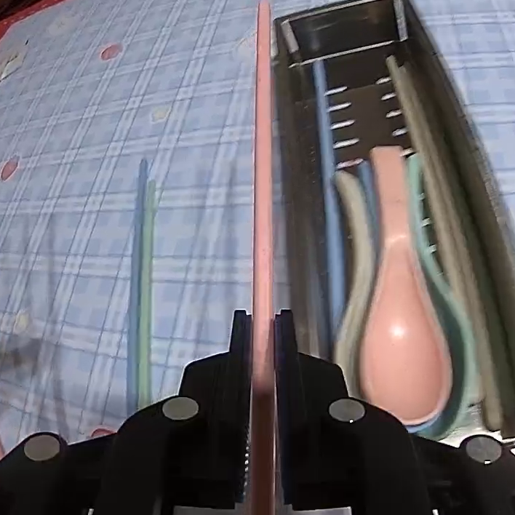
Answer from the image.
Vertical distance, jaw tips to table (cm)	9.1
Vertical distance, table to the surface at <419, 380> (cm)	2.4
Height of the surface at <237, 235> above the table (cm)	0.0
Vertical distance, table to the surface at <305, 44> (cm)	1.7
